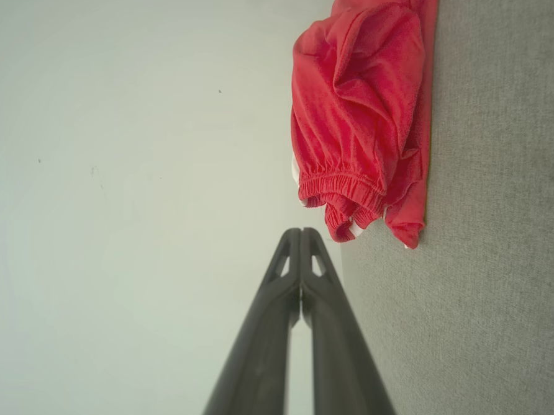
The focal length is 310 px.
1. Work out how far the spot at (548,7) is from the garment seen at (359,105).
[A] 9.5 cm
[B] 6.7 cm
A
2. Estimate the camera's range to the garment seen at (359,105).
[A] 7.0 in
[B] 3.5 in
A
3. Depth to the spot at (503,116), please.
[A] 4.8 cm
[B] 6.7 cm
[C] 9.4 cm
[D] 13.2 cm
D
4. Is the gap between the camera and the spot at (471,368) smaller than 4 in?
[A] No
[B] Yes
A
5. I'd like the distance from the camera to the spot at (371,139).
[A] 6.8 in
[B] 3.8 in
A
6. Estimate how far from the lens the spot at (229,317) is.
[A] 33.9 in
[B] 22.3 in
B
